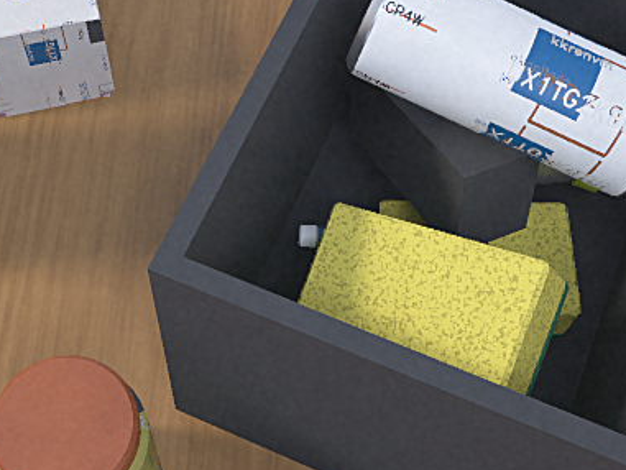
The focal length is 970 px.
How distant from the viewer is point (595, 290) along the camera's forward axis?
548 millimetres

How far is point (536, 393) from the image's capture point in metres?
0.517

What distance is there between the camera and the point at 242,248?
0.460m

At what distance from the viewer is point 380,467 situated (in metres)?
0.443

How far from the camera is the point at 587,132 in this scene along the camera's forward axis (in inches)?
15.80

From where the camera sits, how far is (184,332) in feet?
1.295

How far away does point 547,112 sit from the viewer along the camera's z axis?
0.401 metres

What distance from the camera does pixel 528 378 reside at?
1.297ft

